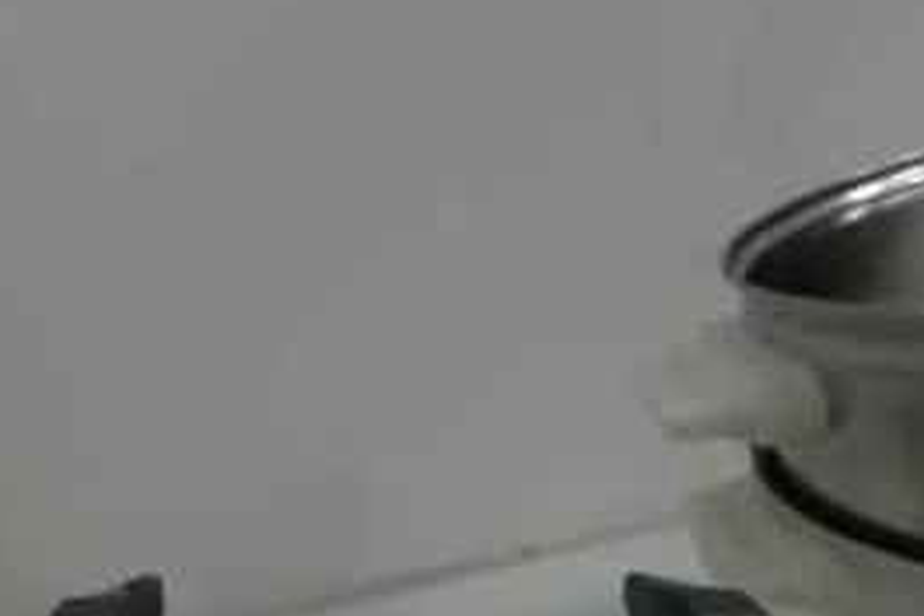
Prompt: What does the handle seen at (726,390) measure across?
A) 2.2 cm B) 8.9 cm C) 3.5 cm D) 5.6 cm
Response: D

